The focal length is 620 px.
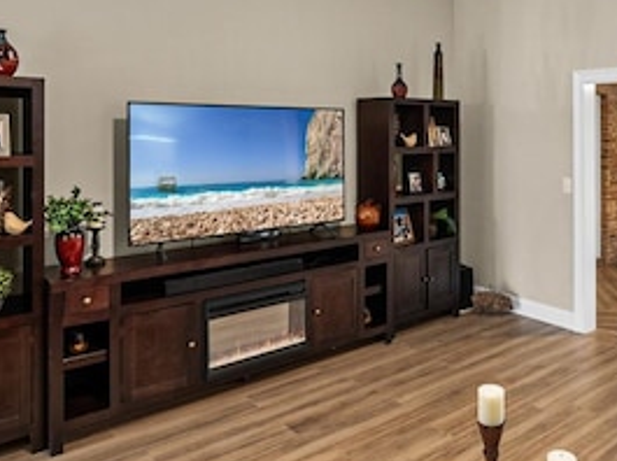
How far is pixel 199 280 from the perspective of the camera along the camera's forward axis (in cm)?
374

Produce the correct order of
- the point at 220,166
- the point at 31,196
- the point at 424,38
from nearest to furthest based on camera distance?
the point at 31,196 < the point at 220,166 < the point at 424,38

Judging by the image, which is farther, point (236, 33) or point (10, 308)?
point (236, 33)

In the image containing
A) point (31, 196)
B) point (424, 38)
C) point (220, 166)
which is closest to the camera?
point (31, 196)

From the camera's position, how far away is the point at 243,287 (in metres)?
3.85

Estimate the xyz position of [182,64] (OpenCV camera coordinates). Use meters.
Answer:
(-0.75, -1.07, 4.07)

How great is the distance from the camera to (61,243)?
11.5 feet

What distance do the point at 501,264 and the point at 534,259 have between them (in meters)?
0.36

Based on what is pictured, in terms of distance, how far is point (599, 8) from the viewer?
3.98 metres

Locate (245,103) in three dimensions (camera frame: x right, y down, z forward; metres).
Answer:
(-0.39, -0.88, 4.33)

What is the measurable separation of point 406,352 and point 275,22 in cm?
244

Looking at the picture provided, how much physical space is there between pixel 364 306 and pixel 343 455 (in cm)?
140

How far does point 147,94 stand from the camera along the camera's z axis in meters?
3.98

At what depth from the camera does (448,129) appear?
4.89 metres

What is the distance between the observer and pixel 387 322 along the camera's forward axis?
4.48 meters

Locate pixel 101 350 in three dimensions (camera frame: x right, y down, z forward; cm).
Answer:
(-97, 55, 358)

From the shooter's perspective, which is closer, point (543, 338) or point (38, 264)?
point (38, 264)

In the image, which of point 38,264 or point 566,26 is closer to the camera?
point 38,264

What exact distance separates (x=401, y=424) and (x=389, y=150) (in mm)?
1960

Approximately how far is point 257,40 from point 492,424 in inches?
131

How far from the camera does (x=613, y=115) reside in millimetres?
6177

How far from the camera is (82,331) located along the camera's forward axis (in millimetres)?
3652

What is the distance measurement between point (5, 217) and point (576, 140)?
3528 mm
